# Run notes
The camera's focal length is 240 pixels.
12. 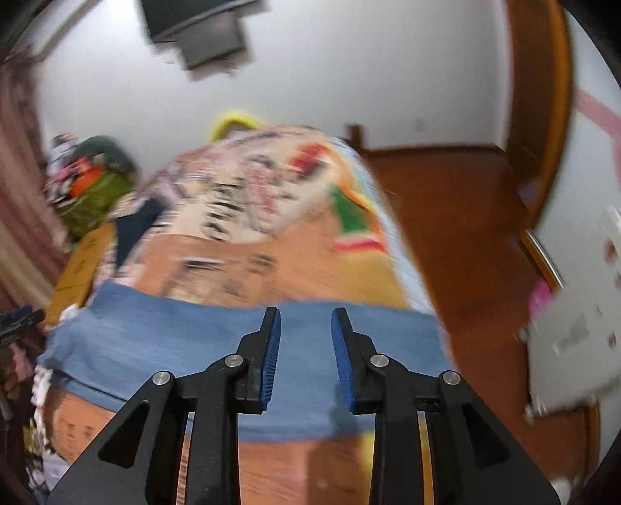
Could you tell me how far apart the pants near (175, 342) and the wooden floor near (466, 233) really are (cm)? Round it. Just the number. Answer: 125
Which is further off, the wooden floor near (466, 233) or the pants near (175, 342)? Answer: wooden floor
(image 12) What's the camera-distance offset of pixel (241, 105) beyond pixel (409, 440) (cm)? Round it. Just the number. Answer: 121
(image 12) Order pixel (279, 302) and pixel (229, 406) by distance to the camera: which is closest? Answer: pixel (229, 406)
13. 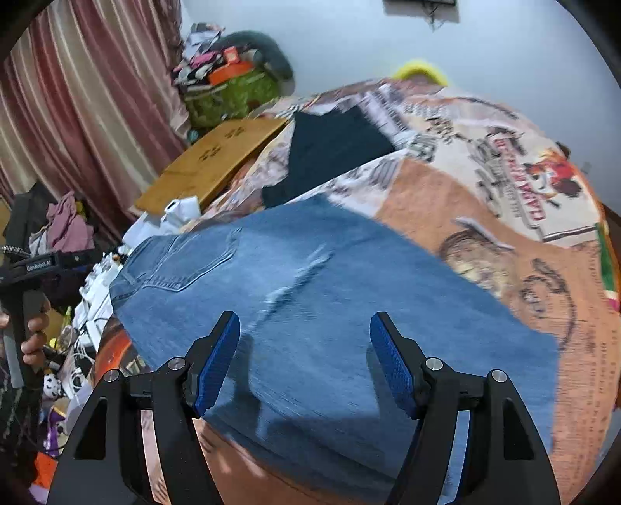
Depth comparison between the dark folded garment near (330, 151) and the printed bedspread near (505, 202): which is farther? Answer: dark folded garment
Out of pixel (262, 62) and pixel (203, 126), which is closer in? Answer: pixel (262, 62)
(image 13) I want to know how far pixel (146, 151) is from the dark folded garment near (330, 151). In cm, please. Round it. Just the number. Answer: 141
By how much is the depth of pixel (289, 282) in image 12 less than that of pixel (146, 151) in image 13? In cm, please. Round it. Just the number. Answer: 86
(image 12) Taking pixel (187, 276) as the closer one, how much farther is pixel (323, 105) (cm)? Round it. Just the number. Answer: 87
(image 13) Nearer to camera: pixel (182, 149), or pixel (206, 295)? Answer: pixel (206, 295)
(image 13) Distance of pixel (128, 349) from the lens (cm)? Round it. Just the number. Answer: 18
